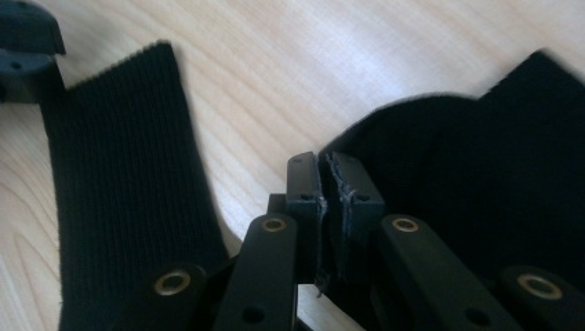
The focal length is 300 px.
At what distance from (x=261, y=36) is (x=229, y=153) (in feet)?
0.18

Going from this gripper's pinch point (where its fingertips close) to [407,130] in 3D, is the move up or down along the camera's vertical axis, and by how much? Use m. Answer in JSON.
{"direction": "up", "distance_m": 0.018}

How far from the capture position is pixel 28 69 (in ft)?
0.39

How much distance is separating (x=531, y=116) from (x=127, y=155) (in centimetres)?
16.0

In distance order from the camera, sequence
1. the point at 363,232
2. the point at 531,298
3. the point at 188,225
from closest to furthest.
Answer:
the point at 531,298 < the point at 363,232 < the point at 188,225

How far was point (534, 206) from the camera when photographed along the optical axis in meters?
0.08

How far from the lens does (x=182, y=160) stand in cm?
12.8

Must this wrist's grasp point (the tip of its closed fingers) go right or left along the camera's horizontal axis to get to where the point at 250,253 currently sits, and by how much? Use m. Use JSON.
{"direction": "left", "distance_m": 0.017}

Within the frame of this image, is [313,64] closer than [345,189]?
No

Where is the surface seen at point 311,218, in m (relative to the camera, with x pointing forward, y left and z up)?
(0.076, -0.005, -0.014)

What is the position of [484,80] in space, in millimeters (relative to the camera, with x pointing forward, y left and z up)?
(111, -72, 31)

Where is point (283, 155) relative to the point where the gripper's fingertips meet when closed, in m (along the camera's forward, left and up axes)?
(0.009, 0.012, 0.011)

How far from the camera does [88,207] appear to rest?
132mm

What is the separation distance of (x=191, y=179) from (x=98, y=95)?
0.07 m

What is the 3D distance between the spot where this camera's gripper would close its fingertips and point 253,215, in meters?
0.03

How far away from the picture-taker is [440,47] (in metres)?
0.12

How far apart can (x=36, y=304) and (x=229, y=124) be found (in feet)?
0.38

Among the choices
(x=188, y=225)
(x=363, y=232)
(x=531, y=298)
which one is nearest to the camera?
(x=531, y=298)

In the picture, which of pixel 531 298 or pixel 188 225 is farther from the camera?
pixel 188 225

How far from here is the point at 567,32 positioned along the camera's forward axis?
0.355 feet

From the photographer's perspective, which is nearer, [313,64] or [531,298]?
[531,298]

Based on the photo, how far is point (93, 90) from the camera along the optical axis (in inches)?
5.68

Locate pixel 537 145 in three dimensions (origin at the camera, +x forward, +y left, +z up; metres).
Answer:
(0.102, -0.084, 0.007)

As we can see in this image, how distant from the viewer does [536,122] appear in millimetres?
103

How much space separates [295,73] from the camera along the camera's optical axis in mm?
128

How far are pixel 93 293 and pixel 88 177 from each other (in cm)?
5.0
